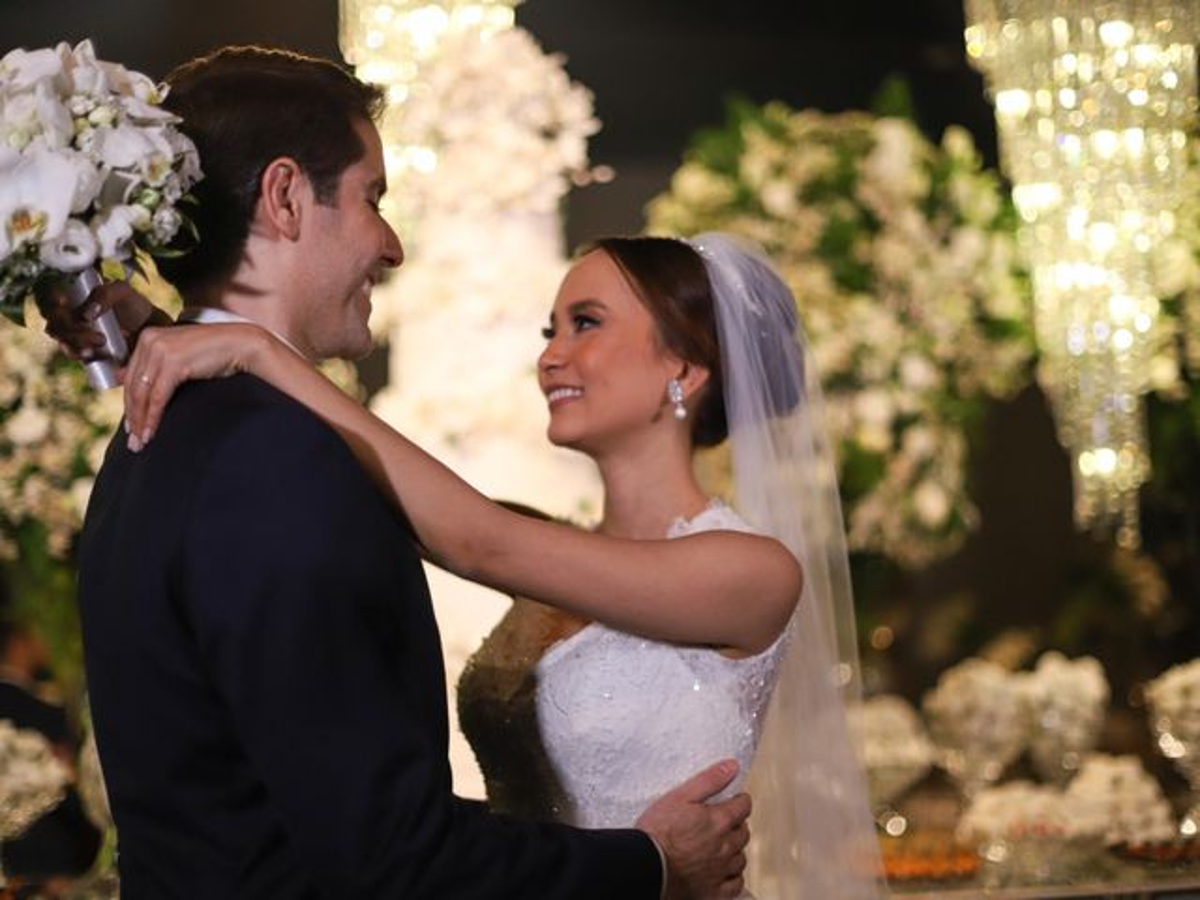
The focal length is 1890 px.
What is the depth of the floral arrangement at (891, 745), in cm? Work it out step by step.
Opposite edges: (870, 697), (898, 796)
True span ≈ 24.4 cm
Apparent span = √((898 - 870)² + (796 - 697)²) = 103 px
Distance from the camera = focal length × true span / apparent span = 1890 × 24.4 / 103 = 447.7 cm
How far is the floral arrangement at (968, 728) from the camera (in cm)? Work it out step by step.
Opposite edges: (971, 658), (971, 797)
True span ≈ 34.8 cm
Apparent span = 797 - 658 = 139 px
Distance from the camera = focal length × true span / apparent span = 1890 × 34.8 / 139 = 473.2 cm
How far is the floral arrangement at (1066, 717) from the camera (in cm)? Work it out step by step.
Opposite edges: (1057, 652), (1057, 783)
True span ≈ 31.9 cm
Apparent span = 783 - 652 = 131 px
Distance from the camera = focal length × true span / apparent span = 1890 × 31.9 / 131 = 460.2 cm
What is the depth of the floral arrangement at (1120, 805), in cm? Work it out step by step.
Opposite edges: (1066, 803), (1170, 804)
True span ≈ 21.6 cm
Apparent span = √((1170 - 1066)² + (804 - 803)²) = 104 px
Distance from the camera = focal length × true span / apparent span = 1890 × 21.6 / 104 = 392.5 cm
